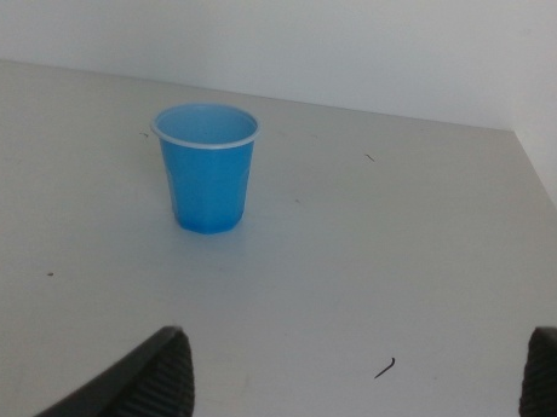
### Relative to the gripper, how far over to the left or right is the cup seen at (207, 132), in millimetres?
Left 99 millimetres

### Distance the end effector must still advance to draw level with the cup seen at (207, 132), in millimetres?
294 millimetres

